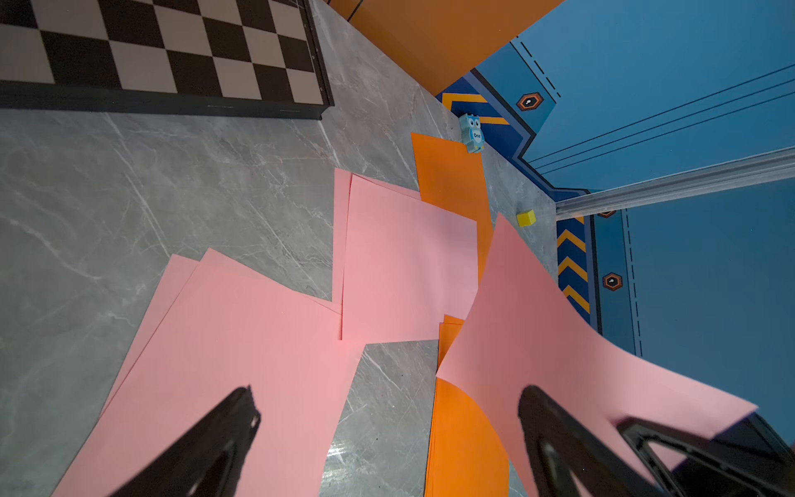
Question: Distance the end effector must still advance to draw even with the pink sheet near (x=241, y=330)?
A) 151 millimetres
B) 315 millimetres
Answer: A

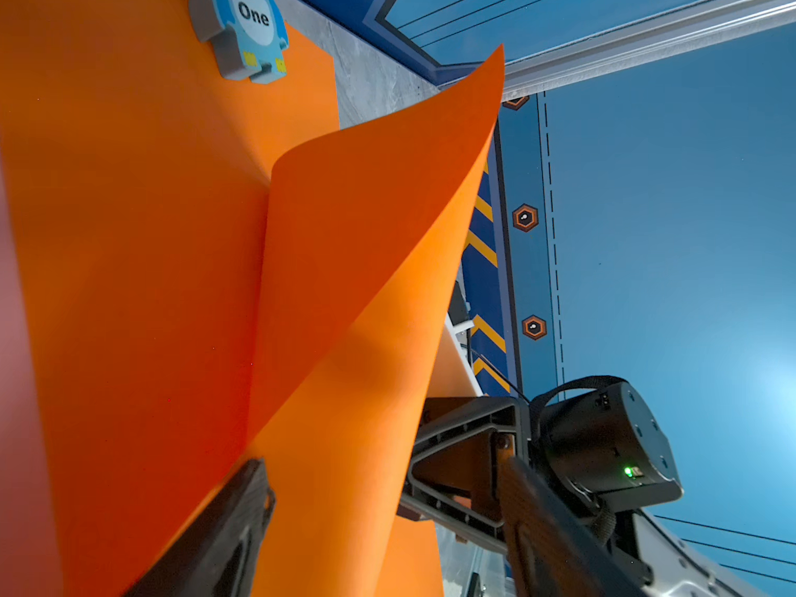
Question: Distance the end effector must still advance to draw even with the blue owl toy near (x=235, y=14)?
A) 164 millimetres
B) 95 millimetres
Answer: A

